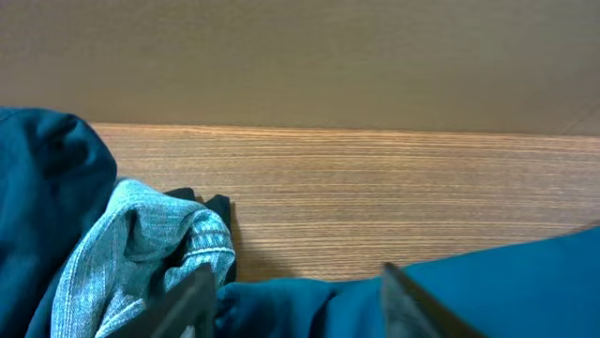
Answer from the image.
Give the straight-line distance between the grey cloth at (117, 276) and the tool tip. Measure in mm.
about 67 millimeters

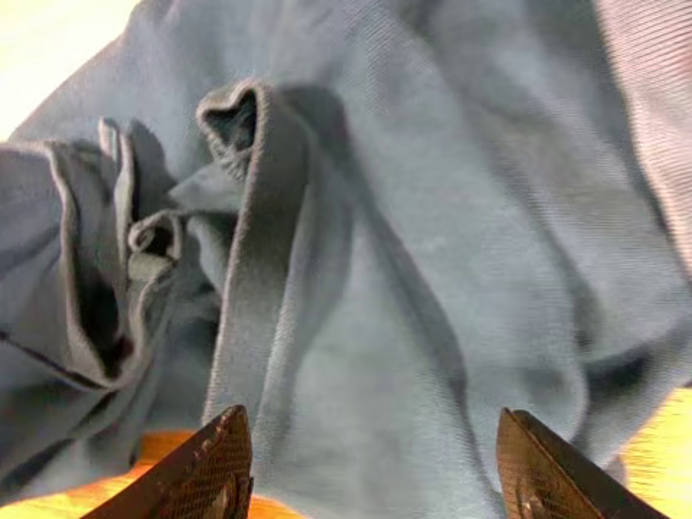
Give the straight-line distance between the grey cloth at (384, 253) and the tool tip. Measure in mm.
about 70 millimeters

